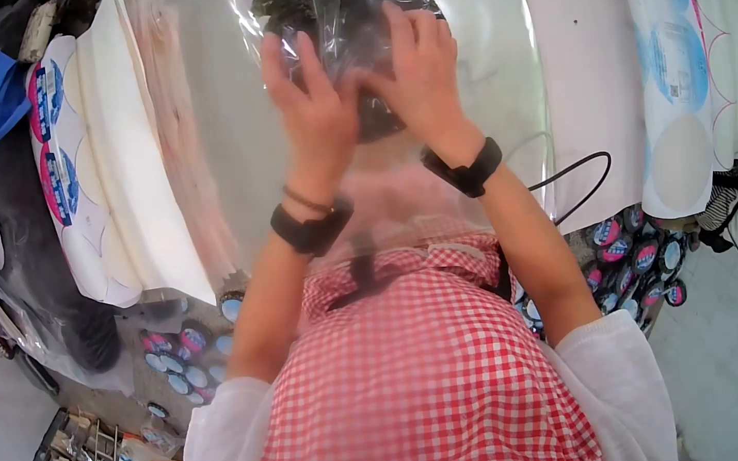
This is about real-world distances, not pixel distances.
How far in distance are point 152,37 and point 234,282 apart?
0.353 meters

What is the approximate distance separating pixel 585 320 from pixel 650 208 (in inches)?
12.12

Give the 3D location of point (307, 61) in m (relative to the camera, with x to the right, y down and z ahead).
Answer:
(-0.051, -0.142, 0.237)

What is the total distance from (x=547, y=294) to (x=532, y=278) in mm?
24

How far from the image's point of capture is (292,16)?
237mm

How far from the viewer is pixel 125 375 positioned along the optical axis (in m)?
0.518

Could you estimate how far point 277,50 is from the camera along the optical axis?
232 millimetres

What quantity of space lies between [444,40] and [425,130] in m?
0.091

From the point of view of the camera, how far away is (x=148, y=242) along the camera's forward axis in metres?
0.390

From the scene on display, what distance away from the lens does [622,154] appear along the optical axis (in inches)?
13.76

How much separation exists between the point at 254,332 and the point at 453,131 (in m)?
0.275

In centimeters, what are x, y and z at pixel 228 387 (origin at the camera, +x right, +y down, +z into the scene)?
(-12.8, 14.6, 24.7)

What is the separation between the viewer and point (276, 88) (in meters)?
0.238

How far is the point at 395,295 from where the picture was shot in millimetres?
251

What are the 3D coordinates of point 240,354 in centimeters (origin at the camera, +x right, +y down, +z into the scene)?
(-13.3, 13.2, 29.6)

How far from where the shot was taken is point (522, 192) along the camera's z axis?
288 millimetres

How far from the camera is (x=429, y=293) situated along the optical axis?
247mm
